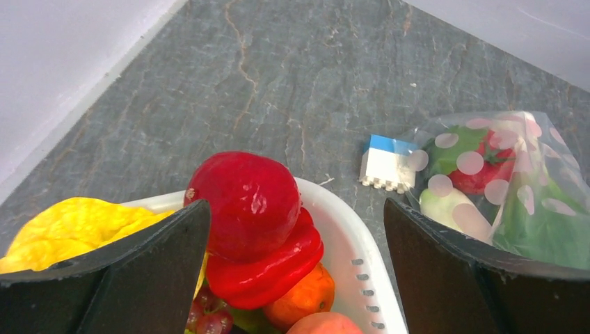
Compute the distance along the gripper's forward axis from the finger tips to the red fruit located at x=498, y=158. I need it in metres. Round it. 0.13 metres.
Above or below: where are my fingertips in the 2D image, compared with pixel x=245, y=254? Above.
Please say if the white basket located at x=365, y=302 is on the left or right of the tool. Right.
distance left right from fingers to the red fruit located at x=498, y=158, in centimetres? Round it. 22 centimetres to the right.
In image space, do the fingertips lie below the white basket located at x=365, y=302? No.
